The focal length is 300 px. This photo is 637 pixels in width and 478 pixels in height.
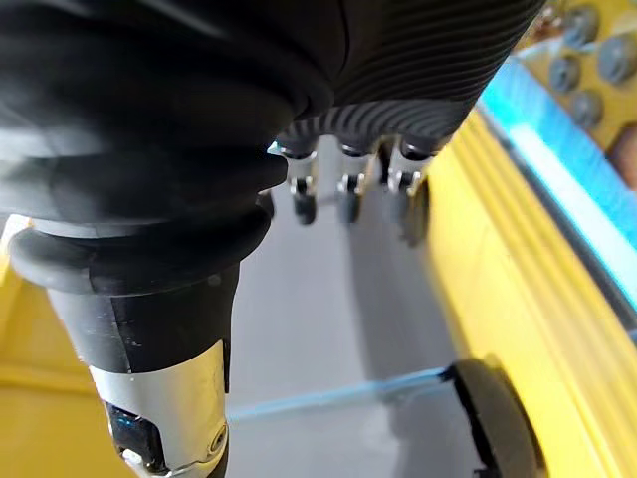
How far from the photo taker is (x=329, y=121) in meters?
0.09

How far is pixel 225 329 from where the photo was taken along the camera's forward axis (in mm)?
87

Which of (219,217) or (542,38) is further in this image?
(542,38)

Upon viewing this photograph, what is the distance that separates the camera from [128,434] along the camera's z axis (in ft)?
0.29

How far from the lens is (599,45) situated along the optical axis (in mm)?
521

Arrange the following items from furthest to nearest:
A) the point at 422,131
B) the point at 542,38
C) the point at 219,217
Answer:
1. the point at 542,38
2. the point at 422,131
3. the point at 219,217

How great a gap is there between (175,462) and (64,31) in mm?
119

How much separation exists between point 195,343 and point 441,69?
0.301 feet

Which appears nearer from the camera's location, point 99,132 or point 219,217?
point 99,132

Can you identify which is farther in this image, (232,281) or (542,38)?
(542,38)

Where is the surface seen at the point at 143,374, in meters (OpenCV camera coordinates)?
(-0.045, 0.033, 0.081)

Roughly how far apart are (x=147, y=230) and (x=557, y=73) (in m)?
0.91

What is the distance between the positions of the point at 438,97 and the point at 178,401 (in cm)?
11.4

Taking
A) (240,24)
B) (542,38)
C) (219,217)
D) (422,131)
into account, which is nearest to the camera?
(240,24)

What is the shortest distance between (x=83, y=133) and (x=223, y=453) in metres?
0.13

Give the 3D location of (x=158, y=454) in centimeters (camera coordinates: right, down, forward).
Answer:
(-4.9, 6.5, 9.6)

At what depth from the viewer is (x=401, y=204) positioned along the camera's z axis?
0.600ft

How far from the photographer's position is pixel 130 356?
0.250 feet

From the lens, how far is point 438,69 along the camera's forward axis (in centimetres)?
6.9

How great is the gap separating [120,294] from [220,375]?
1.89 inches

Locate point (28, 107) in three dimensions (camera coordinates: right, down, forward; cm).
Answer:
(-3.6, -1.8, 3.7)

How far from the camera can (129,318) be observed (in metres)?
0.07

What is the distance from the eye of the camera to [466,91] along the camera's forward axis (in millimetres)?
78
